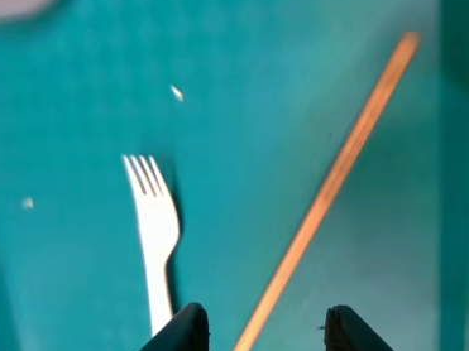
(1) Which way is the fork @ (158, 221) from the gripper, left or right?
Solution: Hmm, left.
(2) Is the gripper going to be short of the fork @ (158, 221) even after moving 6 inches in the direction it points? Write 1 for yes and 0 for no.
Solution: 0
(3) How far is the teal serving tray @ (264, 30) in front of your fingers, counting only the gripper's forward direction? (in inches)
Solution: It's 4.3 inches.
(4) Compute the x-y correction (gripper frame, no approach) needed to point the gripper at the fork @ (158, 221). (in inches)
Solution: Shift 2.2 inches left and 1.5 inches down.
